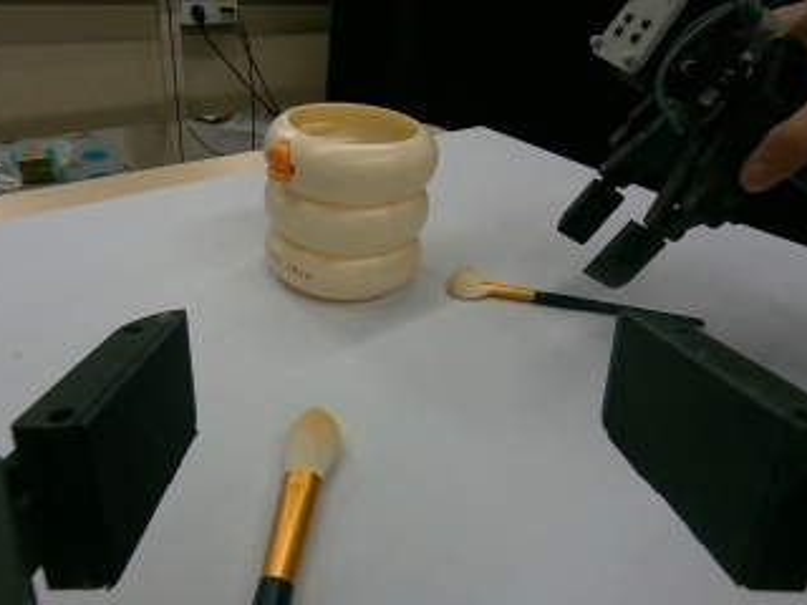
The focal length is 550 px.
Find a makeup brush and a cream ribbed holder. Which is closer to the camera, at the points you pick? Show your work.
Makeup brush: pixel (313, 447), depth ≈ 23.3 cm
Cream ribbed holder: pixel (349, 152), depth ≈ 28.9 cm
Compare the depths: 23.3 < 28.9
Closer to the camera: makeup brush
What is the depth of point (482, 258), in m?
0.414
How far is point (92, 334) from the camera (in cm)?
30.0
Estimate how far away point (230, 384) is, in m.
0.278
